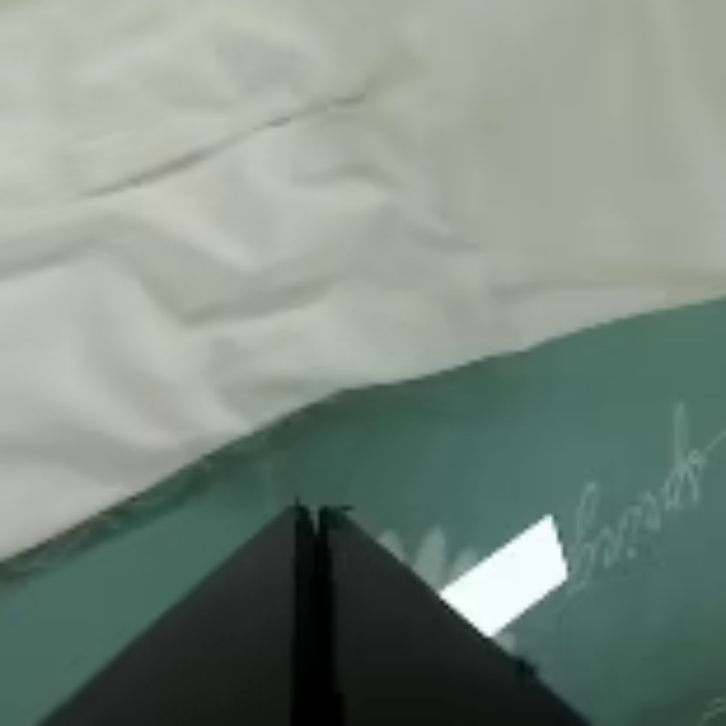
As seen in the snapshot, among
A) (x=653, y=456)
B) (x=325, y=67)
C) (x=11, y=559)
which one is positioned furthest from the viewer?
(x=653, y=456)

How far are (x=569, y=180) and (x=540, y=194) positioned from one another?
1.7 cm

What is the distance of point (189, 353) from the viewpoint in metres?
0.335

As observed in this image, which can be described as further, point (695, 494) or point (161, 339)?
point (695, 494)

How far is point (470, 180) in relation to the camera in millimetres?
406

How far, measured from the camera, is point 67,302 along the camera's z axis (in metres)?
0.311

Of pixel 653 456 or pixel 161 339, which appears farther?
pixel 653 456

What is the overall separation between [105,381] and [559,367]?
0.625ft

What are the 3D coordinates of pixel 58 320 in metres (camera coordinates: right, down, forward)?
(-0.084, -0.012, 0.309)

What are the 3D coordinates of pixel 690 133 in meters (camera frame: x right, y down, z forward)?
(0.138, -0.097, 0.481)

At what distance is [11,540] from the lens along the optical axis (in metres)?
0.301

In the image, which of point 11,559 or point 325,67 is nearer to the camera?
point 11,559

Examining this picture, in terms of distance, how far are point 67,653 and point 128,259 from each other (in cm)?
11.2

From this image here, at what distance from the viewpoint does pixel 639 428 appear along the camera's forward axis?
46.7 centimetres

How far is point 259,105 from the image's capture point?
35.0cm

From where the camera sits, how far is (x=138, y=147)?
0.324 m

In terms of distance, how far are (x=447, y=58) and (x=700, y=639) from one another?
273mm

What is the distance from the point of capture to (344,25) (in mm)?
370

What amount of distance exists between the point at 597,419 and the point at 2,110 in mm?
259

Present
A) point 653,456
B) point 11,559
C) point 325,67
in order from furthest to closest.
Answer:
point 653,456, point 325,67, point 11,559

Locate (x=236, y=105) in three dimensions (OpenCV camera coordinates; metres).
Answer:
(-0.039, -0.079, 0.345)

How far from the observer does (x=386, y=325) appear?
382mm

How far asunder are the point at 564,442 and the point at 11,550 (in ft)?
0.727
